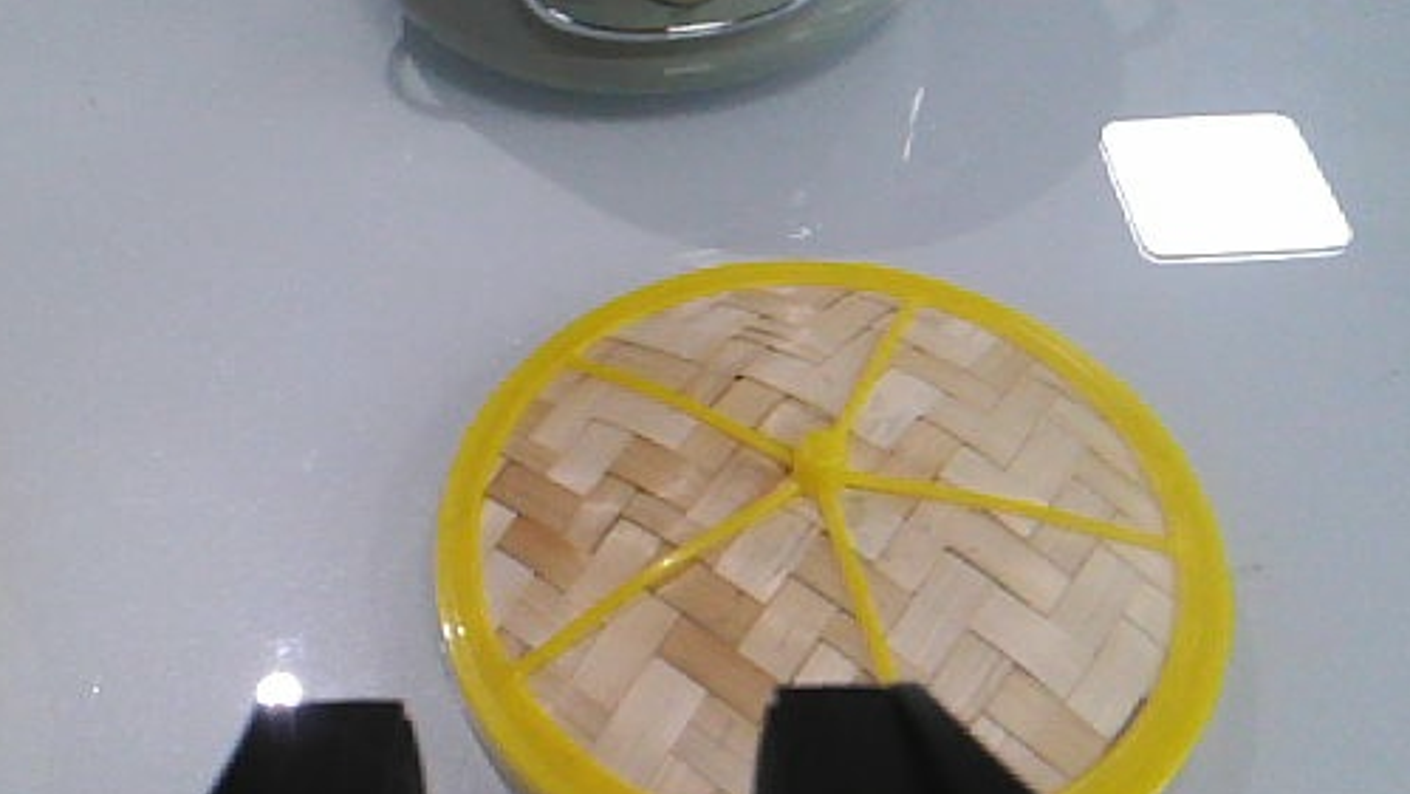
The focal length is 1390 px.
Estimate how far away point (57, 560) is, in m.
0.430
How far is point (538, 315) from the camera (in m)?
0.489
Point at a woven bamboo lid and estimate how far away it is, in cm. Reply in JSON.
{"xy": [758, 478], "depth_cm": 38.7}
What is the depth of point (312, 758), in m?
0.093
